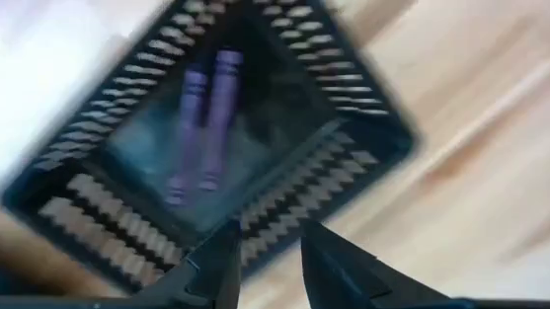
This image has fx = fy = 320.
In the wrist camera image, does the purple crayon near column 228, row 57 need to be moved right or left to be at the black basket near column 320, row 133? right
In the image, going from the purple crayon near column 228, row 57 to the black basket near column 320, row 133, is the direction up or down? down
